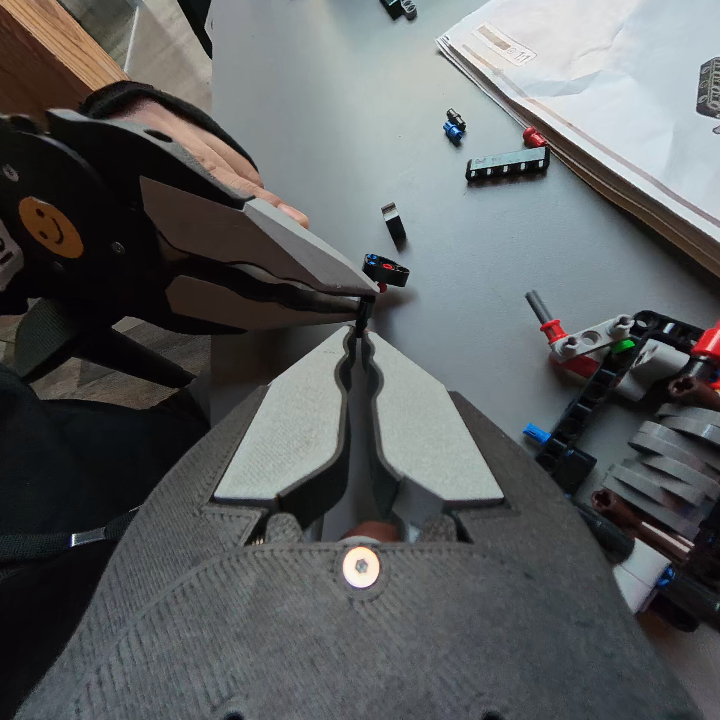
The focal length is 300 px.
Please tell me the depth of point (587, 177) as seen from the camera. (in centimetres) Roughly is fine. 14 centimetres
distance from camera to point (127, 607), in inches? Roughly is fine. 2 inches
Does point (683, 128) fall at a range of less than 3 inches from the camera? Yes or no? no
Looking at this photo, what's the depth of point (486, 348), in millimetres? 140 millimetres
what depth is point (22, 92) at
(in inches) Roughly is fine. 23 inches
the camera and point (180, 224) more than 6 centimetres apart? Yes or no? yes
